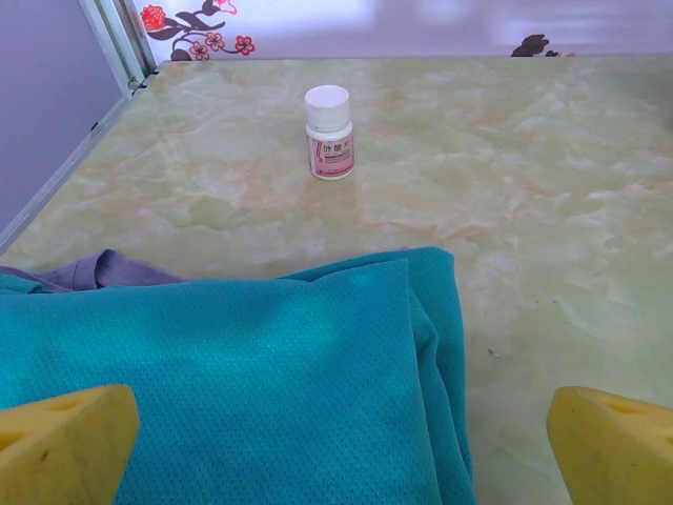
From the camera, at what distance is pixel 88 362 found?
0.117 meters

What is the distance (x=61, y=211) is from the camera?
0.851 ft

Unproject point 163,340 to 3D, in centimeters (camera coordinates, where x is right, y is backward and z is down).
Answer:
(-5.1, -12.1, 2.6)

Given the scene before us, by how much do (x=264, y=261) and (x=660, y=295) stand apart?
0.193m

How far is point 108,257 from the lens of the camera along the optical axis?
0.729 feet

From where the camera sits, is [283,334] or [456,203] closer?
[283,334]

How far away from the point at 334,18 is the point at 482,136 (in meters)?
0.207

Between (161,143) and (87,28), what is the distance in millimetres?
184

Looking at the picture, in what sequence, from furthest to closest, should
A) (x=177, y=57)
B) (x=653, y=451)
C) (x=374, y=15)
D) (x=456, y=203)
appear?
(x=177, y=57) → (x=374, y=15) → (x=456, y=203) → (x=653, y=451)

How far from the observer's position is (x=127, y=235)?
24.1cm

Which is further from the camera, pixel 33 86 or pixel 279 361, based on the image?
pixel 33 86

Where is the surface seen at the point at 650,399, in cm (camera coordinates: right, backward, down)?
(12.3, -16.0, 5.7)

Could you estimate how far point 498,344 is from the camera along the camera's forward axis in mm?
180

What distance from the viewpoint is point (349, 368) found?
0.110 meters

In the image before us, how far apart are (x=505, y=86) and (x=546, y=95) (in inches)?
1.25

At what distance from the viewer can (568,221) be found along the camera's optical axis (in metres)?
0.226

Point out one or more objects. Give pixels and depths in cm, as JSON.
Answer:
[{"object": "small white pill bottle", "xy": [328, 146], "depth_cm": 24.4}, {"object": "folded teal t-shirt", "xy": [264, 389], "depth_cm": 11.1}]

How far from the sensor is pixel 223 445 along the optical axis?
104 mm
